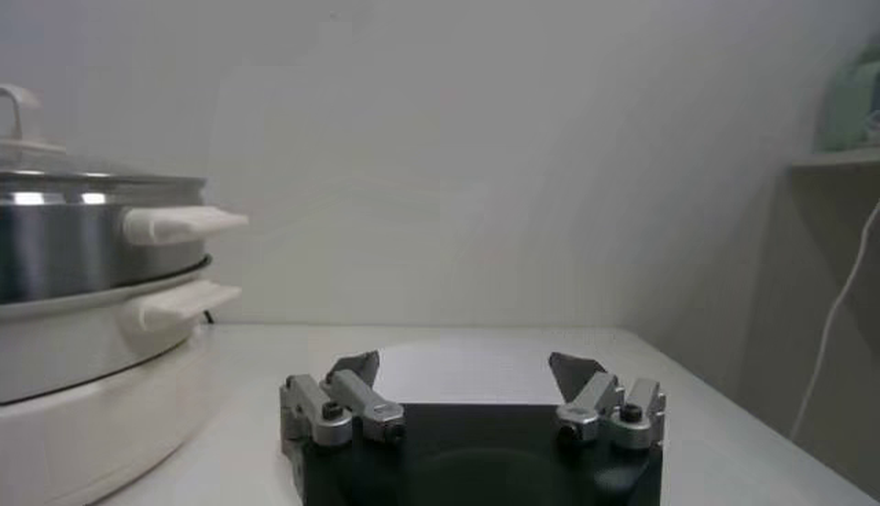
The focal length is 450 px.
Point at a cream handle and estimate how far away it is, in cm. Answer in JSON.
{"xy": [154, 226], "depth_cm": 29.2}
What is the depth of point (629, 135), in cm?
69.4
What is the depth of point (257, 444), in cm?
38.3
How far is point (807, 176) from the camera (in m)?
0.724
